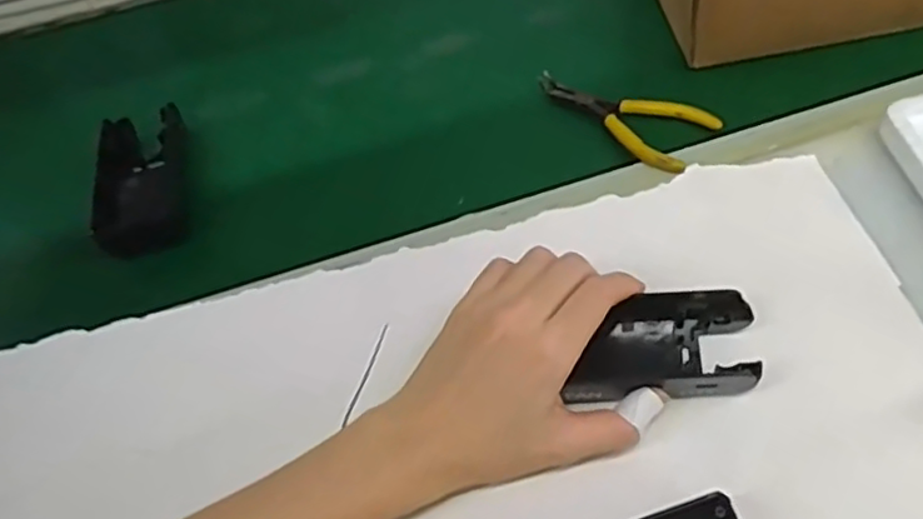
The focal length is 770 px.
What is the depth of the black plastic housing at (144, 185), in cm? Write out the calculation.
Endpoints: (126, 117), (126, 258)
Physical span ~ 8.9 cm
Span in pixels = 258 - 117 = 141 px
Depth = focal length * physical span / span in pixels = 770 * 8.9 / 141 = 48.6 cm
